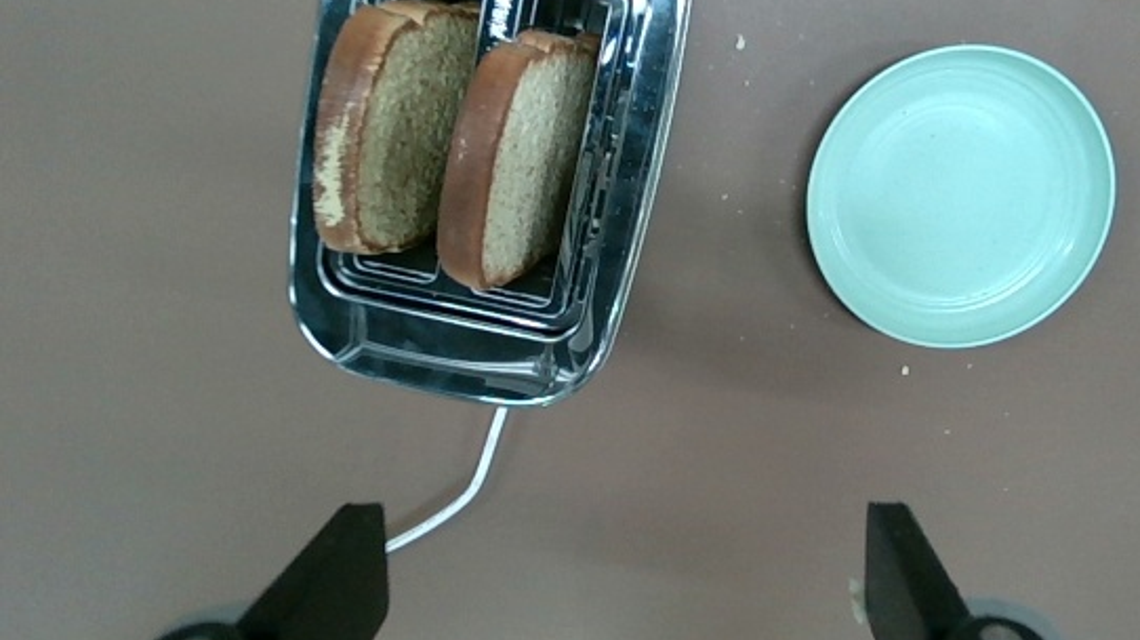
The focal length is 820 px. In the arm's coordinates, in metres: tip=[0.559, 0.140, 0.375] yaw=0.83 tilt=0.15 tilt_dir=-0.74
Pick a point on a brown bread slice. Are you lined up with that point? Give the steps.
Brown bread slice: pixel (400, 66)
Spot straight below the gripper: (664, 167)
Gap right in the image ≈ -0.097 m
Gap up in the image ≈ 0.081 m
Image right, in the arm's axes = (cos(yaw), sin(yaw)) = (cos(0.83), sin(0.83)) = (0.675, 0.738)
Image up, in the arm's axes = (-sin(yaw), cos(yaw)) = (-0.738, 0.675)
Move = gap right * image right + gap up * image up = -0.097 * (0.675, 0.738) + 0.081 * (-0.738, 0.675) = (-0.125, -0.017) m
Target = tip + move = (0.559, 0.140) + (-0.125, -0.017) = (0.434, 0.123) m
Length of the move = sqrt((-0.125)^2 + (-0.017)^2) = 0.126 m
Lined up (within 0.02 m)? 0.126 >= 0.02, so no
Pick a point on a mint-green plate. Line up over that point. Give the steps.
Mint-green plate: pixel (964, 175)
Spot straight below the gripper: (664, 167)
Gap right in the image ≈ 0.197 m
Gap up in the image ≈ -0.008 m
Image right, in the arm's axes = (cos(yaw), sin(yaw)) = (cos(0.83), sin(0.83)) = (0.675, 0.738)
Image up, in the arm's axes = (-sin(yaw), cos(yaw)) = (-0.738, 0.675)
Move = gap right * image right + gap up * image up = 0.197 * (0.675, 0.738) + (-0.008) * (-0.738, 0.675) = (0.139, 0.140) m
Target = tip + move = (0.559, 0.140) + (0.139, 0.140) = (0.698, 0.280) m
Length of the move = sqrt(0.139^2 + 0.140^2) = 0.197 m
Already lined up (within 0.02 m)? 0.197 >= 0.02, so no
